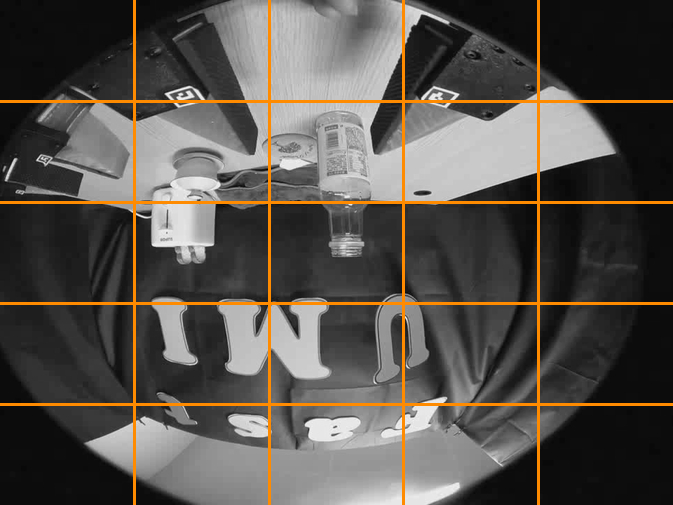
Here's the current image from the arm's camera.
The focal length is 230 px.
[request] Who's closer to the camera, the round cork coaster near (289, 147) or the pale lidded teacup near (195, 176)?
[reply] the pale lidded teacup
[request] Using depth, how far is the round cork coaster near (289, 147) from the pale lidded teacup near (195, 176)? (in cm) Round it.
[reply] 16cm
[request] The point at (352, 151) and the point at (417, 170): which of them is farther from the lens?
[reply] the point at (417, 170)
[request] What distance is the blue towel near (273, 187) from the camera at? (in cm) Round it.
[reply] 47cm
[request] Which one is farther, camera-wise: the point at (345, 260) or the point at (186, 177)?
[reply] the point at (345, 260)
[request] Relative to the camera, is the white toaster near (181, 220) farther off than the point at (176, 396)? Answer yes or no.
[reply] no
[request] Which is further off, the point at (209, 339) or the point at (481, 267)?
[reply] the point at (481, 267)
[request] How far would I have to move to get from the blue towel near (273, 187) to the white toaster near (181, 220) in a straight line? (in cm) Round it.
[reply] 24cm
